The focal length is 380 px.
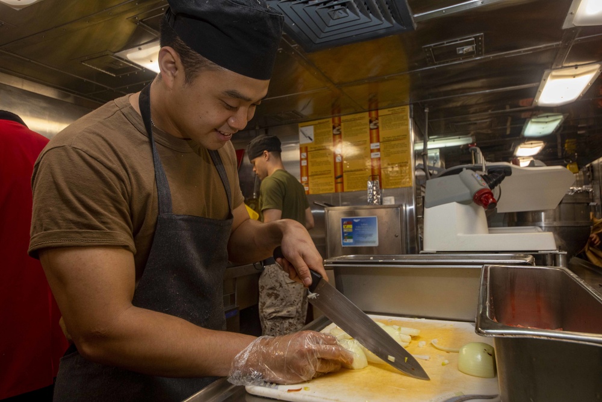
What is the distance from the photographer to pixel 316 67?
3.19 m

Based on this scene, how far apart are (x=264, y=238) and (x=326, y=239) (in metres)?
2.70

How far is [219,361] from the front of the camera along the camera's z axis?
0.84 metres

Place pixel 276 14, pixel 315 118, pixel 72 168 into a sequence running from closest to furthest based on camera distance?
pixel 72 168 < pixel 276 14 < pixel 315 118

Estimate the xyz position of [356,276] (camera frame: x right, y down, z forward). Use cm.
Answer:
(22, 30, 152)

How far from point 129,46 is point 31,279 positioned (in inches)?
76.6

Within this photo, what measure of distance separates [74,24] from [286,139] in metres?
2.71

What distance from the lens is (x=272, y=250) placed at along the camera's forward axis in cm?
141

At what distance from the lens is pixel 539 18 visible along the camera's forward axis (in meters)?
2.54

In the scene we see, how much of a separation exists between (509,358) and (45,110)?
4283 millimetres

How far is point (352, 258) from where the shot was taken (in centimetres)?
152

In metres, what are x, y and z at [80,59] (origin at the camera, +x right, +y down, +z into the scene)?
(-1.77, -1.13, 3.05)

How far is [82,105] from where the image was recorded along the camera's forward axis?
156 inches

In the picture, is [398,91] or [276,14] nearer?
[276,14]

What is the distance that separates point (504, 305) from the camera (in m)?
1.15

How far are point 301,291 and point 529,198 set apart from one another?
181 cm

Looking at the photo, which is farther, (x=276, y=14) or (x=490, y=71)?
(x=490, y=71)

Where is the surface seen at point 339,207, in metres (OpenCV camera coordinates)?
(0.40, 0.06, 3.98)

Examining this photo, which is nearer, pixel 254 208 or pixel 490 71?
pixel 490 71

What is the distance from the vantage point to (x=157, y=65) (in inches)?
123

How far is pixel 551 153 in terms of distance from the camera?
660cm

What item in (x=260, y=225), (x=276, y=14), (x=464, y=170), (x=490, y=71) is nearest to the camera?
(x=276, y=14)

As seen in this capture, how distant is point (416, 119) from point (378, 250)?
1764 mm
